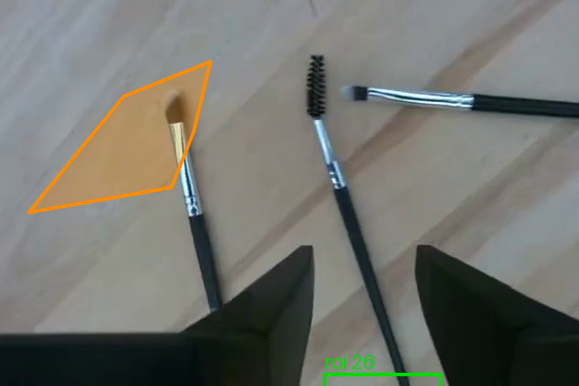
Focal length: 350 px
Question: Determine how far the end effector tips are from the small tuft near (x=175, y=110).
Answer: 0.102 m

